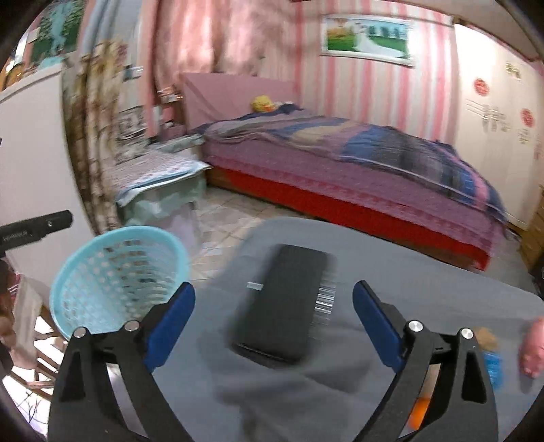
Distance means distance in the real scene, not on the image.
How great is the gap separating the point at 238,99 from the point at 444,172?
1.912m

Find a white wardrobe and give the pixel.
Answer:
(493, 136)

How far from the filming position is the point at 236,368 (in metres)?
0.159

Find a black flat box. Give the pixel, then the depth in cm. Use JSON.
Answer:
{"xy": [286, 306], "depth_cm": 21.1}

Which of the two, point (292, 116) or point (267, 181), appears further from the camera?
point (292, 116)

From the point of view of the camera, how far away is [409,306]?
0.207 m

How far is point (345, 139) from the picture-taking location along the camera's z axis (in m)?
1.065

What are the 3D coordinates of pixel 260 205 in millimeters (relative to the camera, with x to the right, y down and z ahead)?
(-86, -122, 1458)

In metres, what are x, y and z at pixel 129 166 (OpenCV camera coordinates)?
(-0.671, -0.265, 0.790)

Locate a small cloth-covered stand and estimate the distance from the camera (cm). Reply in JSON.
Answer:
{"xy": [160, 184], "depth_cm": 65.8}

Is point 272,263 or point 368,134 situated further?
point 368,134

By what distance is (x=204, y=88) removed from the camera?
4.899ft

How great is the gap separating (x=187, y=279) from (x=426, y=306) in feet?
1.029

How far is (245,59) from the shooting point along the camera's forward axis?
5.944ft

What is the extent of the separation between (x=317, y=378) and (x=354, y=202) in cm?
102.3

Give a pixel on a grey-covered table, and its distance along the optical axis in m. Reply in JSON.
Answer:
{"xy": [425, 306], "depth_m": 0.201}

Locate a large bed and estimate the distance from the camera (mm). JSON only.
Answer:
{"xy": [357, 170], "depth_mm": 972}

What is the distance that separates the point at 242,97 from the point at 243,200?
3.954ft

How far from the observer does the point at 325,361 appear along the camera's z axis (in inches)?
6.43

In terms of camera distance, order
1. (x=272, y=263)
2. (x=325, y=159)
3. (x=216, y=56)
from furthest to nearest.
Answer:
(x=216, y=56), (x=325, y=159), (x=272, y=263)

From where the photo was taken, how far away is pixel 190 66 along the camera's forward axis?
1342mm

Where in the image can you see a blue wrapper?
[493,369]

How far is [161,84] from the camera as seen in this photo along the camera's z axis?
1.194 meters
